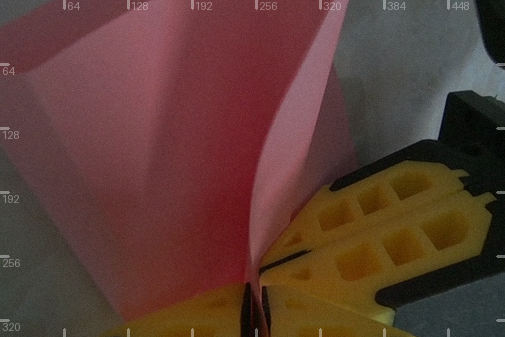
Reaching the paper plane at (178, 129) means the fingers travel 1.7 cm to the left, 4.5 cm up and 0.4 cm forward.
